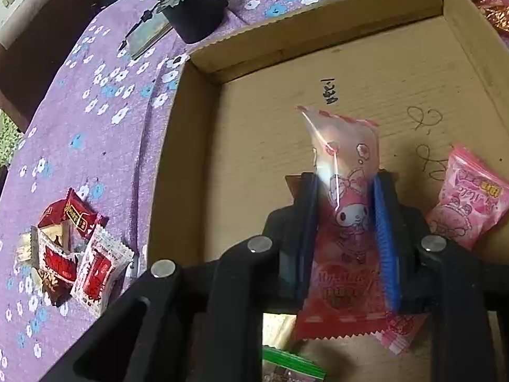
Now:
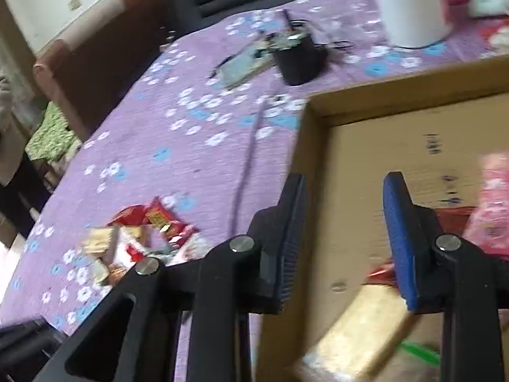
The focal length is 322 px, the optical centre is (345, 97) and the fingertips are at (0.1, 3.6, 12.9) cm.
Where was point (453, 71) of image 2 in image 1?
[350, 0]
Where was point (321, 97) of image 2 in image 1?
[203, 51]
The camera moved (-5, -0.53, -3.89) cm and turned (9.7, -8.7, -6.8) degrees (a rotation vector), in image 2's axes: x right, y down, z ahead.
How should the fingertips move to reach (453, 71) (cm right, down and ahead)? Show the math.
In image 1: (350, 0)
Lens distortion: too large to triangulate
Depth by eye ~ 26.3 cm
Right of the camera ~ 9.3 cm
Down from the camera ~ -2.2 cm
From the fingertips = (right, down, depth) - fingertips = (9.3, -2.2, 26.3) - (0.1, 3.6, 12.9) = (9.2, -5.8, 13.4) cm
Would the fingertips close on that exact spot? no
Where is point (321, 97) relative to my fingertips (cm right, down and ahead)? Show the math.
In image 1: (203, 51)
Lens distortion: too large to triangulate
Depth by eye ~ 28.6 cm
Right of the camera = (x - centre x) * depth / focal length = (321 - 345) * 28.6 / 322 = -2.1 cm
Down from the camera = (y - centre y) * depth / focal length = (97 - 97) * 28.6 / 322 = 0.0 cm
From the fingertips = (right, down, depth) - fingertips = (-2.1, 0.0, 28.6) - (0.1, 3.6, 12.9) = (-2.2, -3.6, 15.7) cm
Would the fingertips close on that exact spot? no
